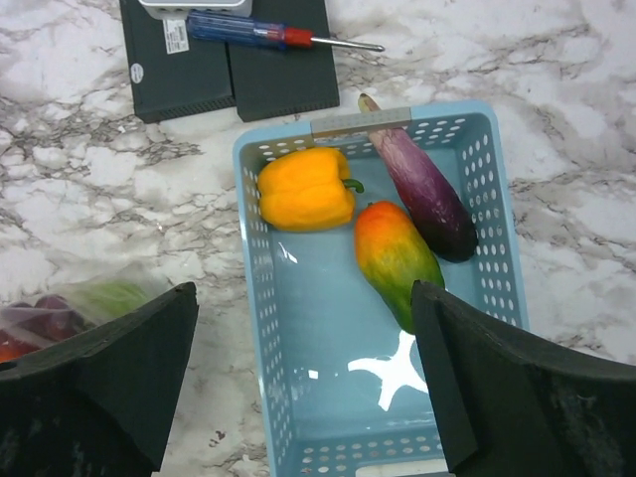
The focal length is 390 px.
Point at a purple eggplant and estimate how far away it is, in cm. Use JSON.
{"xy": [440, 216], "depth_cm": 32.8}
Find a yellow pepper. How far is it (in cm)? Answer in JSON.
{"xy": [303, 186], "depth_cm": 32.4}
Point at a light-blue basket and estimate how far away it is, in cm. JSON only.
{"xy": [328, 337], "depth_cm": 38.1}
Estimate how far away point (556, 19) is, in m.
0.385
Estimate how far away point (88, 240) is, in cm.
40.3
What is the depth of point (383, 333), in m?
0.378
